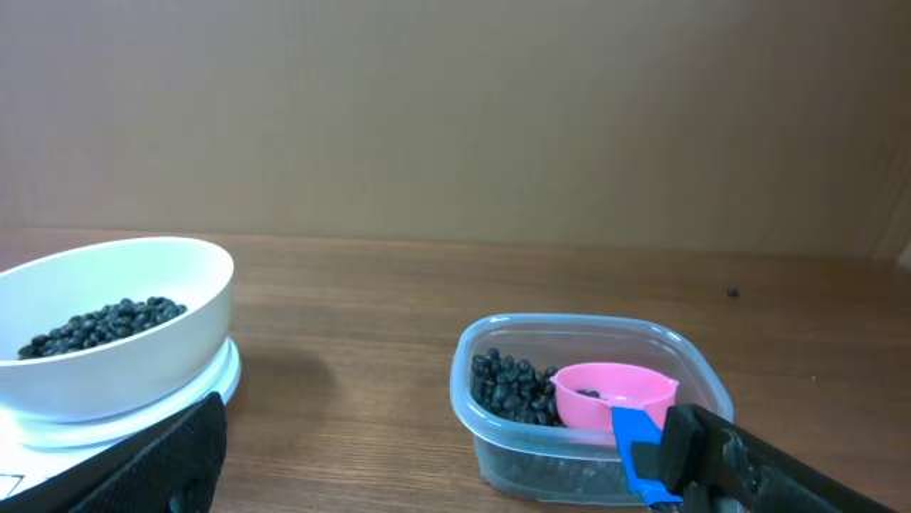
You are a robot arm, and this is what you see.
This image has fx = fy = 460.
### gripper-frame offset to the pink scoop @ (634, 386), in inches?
5in to the right, 6in down and 7in forward

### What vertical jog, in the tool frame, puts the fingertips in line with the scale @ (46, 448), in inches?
6in down

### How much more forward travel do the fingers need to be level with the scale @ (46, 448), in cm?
roughly 13cm

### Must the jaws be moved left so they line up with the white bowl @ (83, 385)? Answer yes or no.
yes

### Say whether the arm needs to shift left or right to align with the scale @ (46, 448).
left

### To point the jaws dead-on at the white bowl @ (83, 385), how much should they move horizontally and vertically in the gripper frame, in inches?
8in to the left and 4in down

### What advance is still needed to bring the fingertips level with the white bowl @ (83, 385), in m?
roughly 0.13m

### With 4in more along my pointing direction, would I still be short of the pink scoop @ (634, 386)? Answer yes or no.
yes

